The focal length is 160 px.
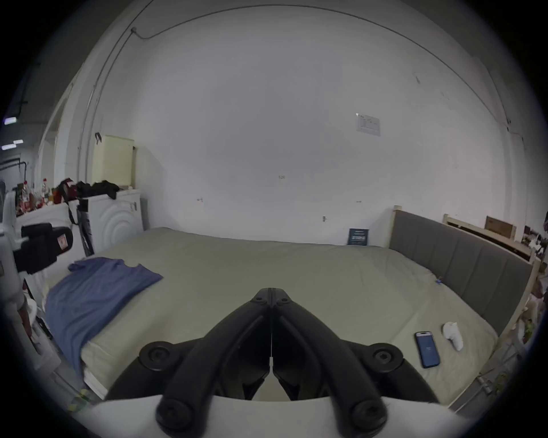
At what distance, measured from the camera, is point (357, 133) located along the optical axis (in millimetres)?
1037

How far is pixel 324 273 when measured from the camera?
2.414 ft

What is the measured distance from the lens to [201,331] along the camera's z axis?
360mm

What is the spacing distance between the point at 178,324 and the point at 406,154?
1804mm

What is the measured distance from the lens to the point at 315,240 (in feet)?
3.979

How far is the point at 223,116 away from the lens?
1.065m

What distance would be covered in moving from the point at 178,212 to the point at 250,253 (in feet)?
2.609

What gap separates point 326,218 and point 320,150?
50.9 cm

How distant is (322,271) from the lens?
758mm

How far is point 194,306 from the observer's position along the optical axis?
17.95 inches

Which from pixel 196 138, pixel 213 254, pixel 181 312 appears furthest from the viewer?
pixel 196 138

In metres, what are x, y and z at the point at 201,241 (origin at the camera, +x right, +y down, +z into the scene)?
(-0.498, 0.150, 1.028)

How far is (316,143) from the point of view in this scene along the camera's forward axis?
1076 millimetres

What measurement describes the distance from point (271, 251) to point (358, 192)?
2.602 feet

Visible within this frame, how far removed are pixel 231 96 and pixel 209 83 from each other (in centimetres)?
27.7

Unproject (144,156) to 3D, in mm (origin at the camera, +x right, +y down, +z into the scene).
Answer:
(-1242, -606, 1151)

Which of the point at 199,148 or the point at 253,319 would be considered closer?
the point at 253,319

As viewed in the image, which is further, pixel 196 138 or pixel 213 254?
pixel 196 138

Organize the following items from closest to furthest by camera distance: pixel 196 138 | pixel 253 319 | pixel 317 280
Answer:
pixel 253 319
pixel 317 280
pixel 196 138

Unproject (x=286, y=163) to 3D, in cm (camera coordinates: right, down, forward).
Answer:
(8.8, -40.1, 111.8)

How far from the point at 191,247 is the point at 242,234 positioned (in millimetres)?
421

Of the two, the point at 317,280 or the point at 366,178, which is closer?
the point at 317,280

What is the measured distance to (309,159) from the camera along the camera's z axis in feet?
3.618
